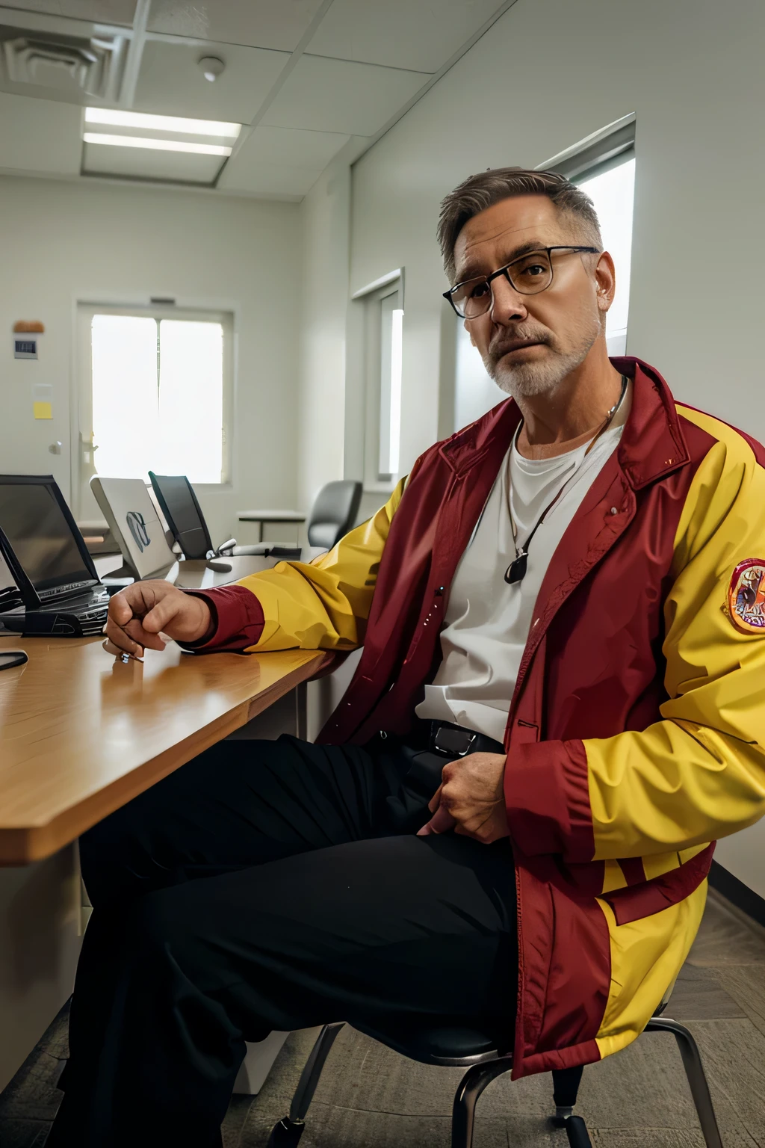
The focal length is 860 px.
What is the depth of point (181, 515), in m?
3.316
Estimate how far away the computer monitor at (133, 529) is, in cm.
258.4
